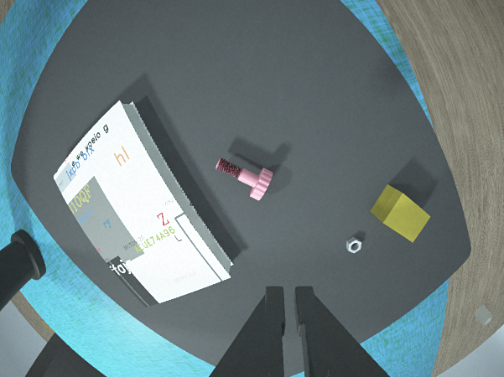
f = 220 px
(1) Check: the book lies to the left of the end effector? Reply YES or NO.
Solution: YES
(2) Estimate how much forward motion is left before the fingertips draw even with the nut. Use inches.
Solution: 4 inches
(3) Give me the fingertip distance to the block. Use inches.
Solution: 5 inches
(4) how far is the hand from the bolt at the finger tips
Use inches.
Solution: 4 inches
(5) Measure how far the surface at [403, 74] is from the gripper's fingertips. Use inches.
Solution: 8 inches
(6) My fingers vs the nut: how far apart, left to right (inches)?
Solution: 3 inches to the right
